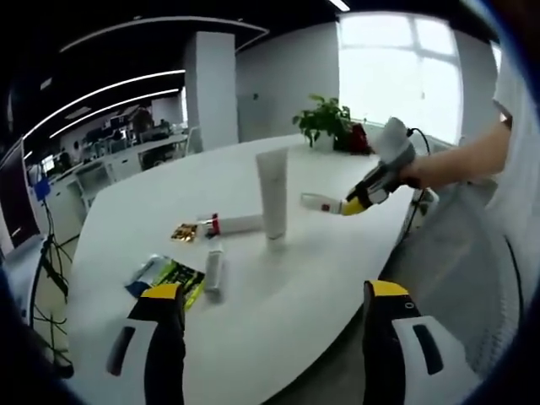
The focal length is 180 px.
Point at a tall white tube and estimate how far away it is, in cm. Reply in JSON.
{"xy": [271, 162], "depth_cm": 26.3}
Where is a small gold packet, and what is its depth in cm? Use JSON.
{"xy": [186, 232], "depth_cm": 39.1}
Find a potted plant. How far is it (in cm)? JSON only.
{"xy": [325, 124], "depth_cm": 93.2}
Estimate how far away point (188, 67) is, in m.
2.179
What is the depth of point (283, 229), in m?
0.329
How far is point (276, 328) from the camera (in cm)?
20.4
